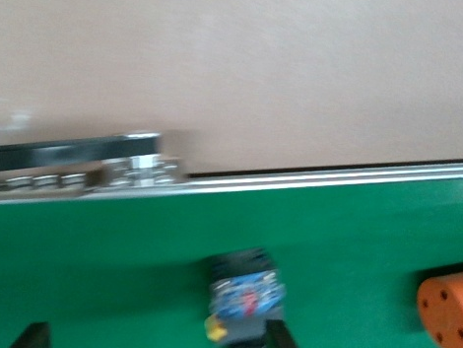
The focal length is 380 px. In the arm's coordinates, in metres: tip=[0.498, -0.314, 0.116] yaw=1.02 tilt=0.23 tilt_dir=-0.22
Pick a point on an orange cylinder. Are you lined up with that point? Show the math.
Orange cylinder: at (457, 303)
Going straight down, the gripper lands at: (157, 267)
Offset right in the image ≈ 0.164 m
Offset up in the image ≈ -0.018 m
Image right, in the arm's axes = (cos(yaw), sin(yaw)) = (cos(1.02), sin(1.02)) = (0.523, 0.852)
Image up, in the arm's axes = (-sin(yaw), cos(yaw)) = (-0.852, 0.523)
Move = offset right × image right + offset up × image up = 0.164 × (0.523, 0.852) + (-0.018) × (-0.852, 0.523) = (0.101, 0.130) m
New position = tip + move = (0.498, -0.314) + (0.101, 0.130) = (0.599, -0.184) m
Length of the move = √(0.101² + 0.130²) = 0.165 m
Lined up (within 0.02 m)? 0.165 ≥ 0.02, so no
